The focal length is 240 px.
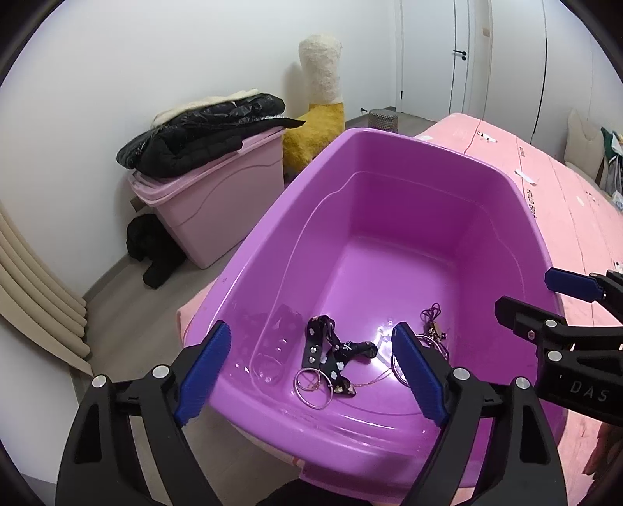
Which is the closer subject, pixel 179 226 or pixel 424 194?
pixel 424 194

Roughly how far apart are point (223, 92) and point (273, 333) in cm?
141.8

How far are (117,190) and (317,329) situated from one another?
124.1 cm

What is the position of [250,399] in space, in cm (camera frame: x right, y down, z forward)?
(-2.8, 6.4, 9.3)

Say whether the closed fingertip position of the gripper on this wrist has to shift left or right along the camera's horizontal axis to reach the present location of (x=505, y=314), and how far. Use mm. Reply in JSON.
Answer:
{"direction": "right", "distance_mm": 117}

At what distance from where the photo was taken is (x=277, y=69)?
1.214m

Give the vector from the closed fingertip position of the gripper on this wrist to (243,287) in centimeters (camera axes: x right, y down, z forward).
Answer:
(-4.2, -1.8, 1.2)

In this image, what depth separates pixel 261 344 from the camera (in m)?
0.182

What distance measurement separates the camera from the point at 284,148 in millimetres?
1236

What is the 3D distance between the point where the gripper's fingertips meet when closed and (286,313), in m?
0.098

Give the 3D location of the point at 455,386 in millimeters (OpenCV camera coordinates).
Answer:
(50, 44, 64)

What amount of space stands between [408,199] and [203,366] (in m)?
0.346

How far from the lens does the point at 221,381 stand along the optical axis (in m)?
0.098

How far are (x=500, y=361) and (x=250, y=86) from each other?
1641 millimetres

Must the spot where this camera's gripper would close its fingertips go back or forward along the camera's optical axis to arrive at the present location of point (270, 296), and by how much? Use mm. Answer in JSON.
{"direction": "forward", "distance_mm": 51}

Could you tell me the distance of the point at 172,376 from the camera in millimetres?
68

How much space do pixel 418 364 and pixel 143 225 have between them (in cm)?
126.7

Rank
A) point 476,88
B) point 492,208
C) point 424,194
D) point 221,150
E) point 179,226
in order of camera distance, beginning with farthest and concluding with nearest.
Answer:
point 476,88 → point 179,226 → point 221,150 → point 424,194 → point 492,208

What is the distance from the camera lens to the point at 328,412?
0.781 feet

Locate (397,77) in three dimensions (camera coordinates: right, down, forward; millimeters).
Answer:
(1058, -2259, 2163)

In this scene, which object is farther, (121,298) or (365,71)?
(365,71)

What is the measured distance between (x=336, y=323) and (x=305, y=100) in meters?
1.815

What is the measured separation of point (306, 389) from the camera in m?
0.256

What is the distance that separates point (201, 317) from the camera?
11.9 cm

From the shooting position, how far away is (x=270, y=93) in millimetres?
1294

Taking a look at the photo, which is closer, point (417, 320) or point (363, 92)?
point (417, 320)

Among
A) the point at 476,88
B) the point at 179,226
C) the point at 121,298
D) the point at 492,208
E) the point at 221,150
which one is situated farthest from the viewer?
the point at 476,88
